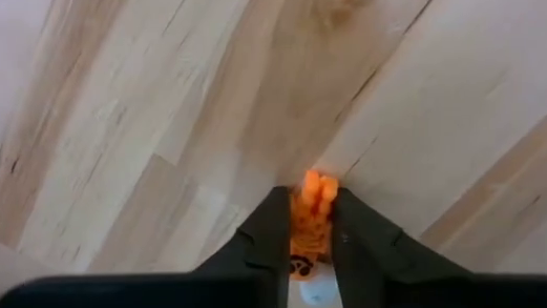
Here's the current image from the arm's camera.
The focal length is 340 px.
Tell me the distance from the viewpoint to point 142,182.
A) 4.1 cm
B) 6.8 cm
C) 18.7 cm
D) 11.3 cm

D)

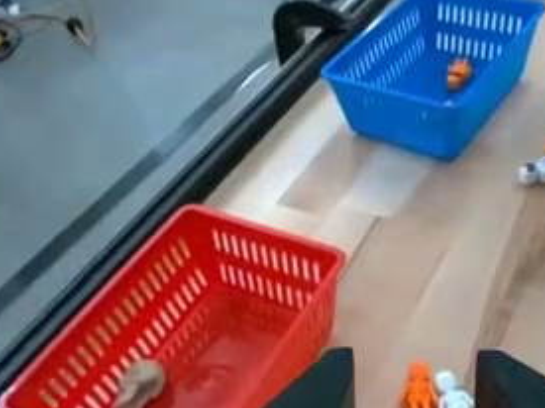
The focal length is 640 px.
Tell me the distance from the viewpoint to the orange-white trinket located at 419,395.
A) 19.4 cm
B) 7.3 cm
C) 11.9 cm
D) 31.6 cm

D)

